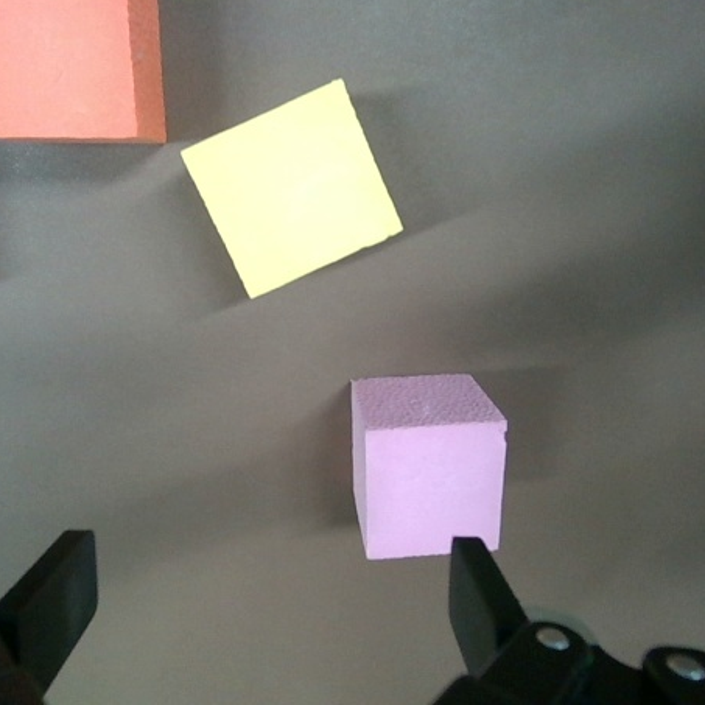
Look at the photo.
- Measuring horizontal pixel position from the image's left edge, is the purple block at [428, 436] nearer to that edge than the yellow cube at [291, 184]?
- No
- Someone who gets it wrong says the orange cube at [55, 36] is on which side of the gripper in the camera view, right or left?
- Right
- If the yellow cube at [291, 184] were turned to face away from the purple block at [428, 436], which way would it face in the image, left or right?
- Left
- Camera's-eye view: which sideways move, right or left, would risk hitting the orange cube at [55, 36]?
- Left
